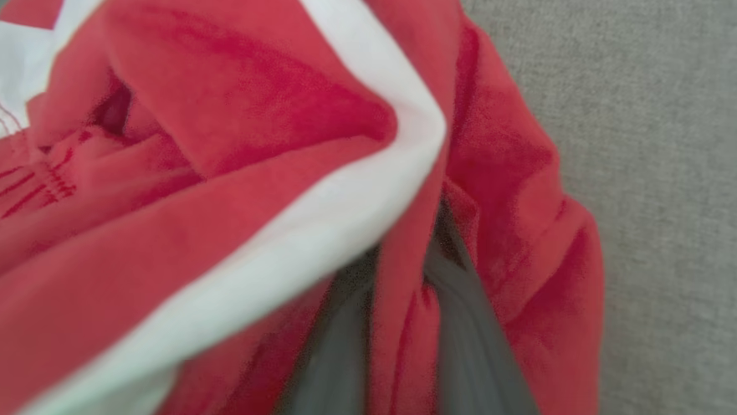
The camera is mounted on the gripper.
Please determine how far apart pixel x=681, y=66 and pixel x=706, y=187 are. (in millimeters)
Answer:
32 mm
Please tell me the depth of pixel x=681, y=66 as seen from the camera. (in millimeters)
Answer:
94 mm
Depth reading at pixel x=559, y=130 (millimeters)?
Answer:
98 mm
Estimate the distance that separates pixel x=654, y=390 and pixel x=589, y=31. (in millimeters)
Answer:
89 mm
